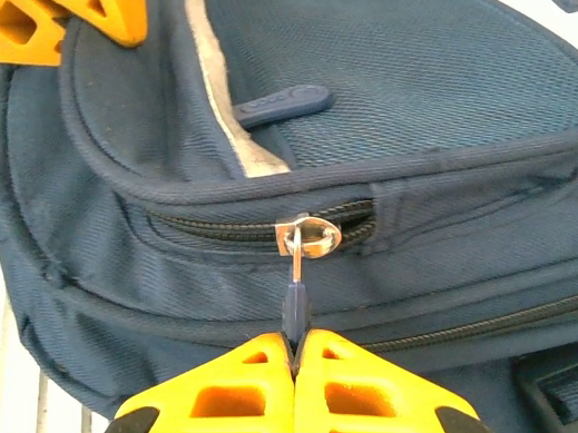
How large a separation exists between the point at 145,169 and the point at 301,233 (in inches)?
1.57

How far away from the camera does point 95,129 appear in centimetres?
10.6

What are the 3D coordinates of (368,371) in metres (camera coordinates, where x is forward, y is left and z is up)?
(0.075, -0.013, -0.026)

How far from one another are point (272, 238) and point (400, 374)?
0.149 feet

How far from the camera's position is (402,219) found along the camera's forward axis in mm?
108

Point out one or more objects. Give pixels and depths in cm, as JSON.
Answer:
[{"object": "zip track", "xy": [219, 230], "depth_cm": 10.7}, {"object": "silver slider", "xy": [306, 235], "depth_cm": 10.1}]

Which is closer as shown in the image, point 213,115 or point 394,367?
point 394,367

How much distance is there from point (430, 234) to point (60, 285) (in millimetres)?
101

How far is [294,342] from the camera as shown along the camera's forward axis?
87mm

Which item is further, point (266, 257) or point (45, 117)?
point (45, 117)

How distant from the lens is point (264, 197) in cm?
9.9

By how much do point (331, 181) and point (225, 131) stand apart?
0.102ft

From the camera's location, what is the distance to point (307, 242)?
0.101m

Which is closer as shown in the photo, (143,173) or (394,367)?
(394,367)

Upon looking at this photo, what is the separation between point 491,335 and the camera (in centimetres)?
12.6

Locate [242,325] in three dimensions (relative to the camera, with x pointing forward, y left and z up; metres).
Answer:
(0.117, 0.012, -0.029)

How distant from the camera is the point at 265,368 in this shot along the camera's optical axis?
7.6cm

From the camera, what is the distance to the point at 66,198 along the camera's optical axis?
0.129m
